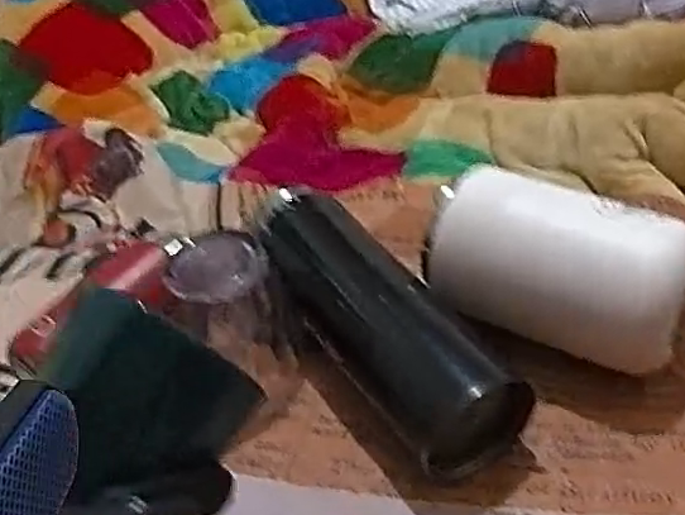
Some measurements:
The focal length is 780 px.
If this image were displayed mirrored, would the white flask seen at (568,266) show up on the left or right half?
Answer:
left
Moving the white flask seen at (568,266) the least distance sideways to touch a side border, which border, right or left, would it touch?
Answer:
right
